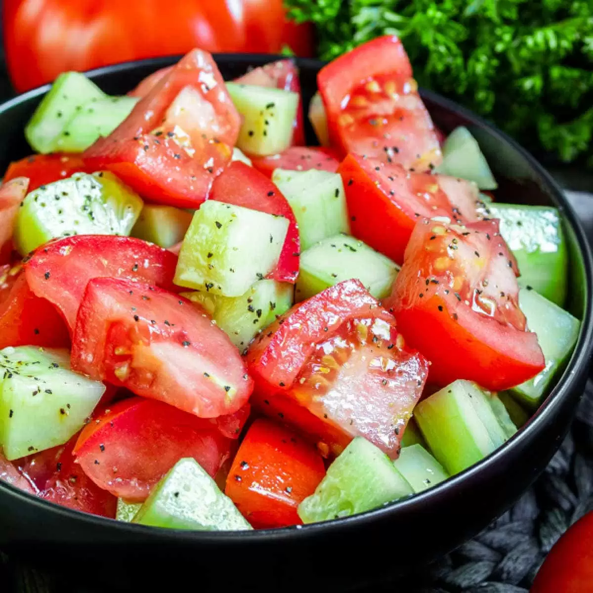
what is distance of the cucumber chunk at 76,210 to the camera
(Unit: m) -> 0.303 m
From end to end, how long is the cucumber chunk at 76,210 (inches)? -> 1.3 in
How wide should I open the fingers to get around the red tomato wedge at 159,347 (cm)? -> 2.4 cm
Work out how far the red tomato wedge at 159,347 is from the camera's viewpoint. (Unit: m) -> 0.267 m
